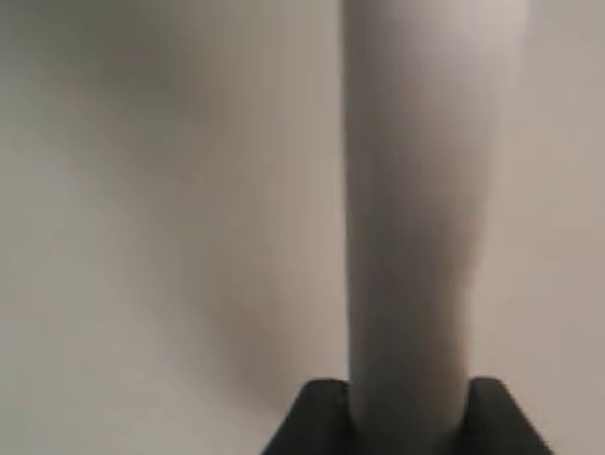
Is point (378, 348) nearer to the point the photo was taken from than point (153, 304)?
Yes

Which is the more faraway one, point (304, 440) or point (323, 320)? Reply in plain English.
Point (323, 320) lies farther out.

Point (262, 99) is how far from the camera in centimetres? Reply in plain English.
The camera is 15.4 centimetres from point (262, 99).

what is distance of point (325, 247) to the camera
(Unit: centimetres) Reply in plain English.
It's about 16.6 centimetres away.

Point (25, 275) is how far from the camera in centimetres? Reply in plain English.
Somewhere near 19.0 centimetres.

